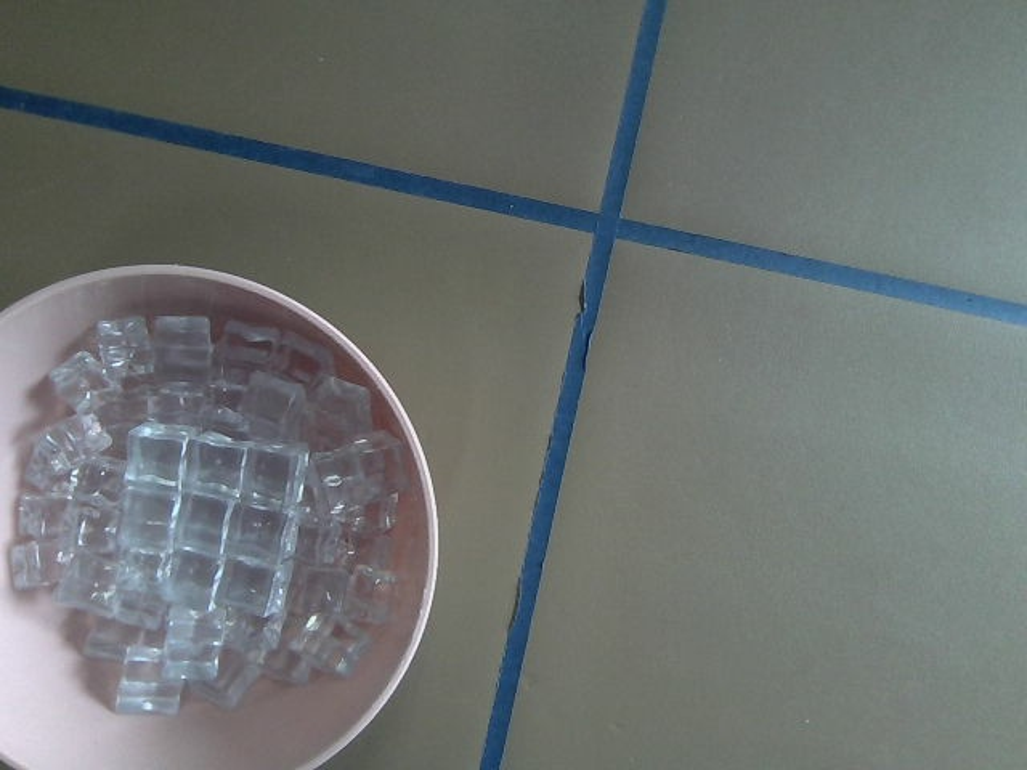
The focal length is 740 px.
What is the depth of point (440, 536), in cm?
37.0
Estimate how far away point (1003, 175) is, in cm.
36.7
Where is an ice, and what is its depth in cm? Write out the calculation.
Location: (154, 445)
Endpoints: (157, 483), (162, 426)
Apparent span = sqrt((162 - 157)^2 + (483 - 426)^2) = 57 px
Physical span: about 2.4 cm
Depth = focal length * physical span / apparent span = 740 * 2.4 / 57 = 31.2 cm
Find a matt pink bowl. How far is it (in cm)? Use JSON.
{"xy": [55, 725], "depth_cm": 29.8}
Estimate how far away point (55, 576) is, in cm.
31.9
